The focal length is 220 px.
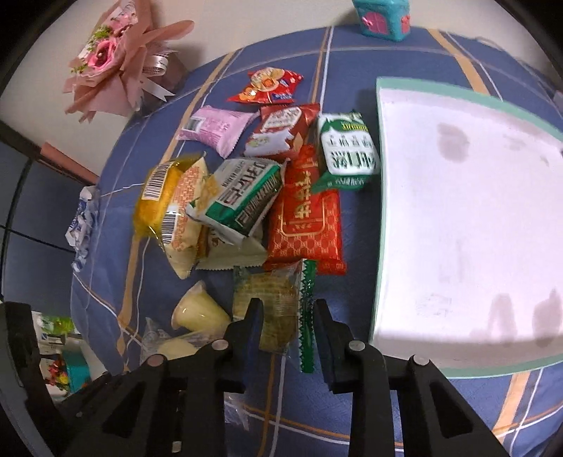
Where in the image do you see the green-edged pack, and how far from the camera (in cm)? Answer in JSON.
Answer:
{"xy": [274, 302], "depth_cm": 12.8}

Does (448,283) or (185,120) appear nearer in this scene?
(448,283)

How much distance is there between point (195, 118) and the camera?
8.40 inches

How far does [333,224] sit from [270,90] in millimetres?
161

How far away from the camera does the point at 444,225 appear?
0.402 feet

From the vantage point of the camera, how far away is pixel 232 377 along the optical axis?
64 millimetres

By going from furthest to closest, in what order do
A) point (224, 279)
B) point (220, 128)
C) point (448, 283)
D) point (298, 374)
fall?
point (220, 128) → point (224, 279) → point (298, 374) → point (448, 283)

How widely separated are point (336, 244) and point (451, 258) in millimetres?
84

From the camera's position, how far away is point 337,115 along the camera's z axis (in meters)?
0.145

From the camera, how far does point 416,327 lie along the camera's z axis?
0.378 feet

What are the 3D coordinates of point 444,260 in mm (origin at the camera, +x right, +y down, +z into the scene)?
(108, 9, 118)

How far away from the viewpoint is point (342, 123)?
0.467 ft

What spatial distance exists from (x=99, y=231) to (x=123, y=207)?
0.385 ft

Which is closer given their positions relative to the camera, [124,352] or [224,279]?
[224,279]

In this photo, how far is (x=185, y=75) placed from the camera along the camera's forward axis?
0.377 m

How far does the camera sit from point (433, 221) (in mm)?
127

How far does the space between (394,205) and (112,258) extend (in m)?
0.389

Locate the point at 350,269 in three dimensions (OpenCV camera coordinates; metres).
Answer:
(0.045, 0.015, 0.143)
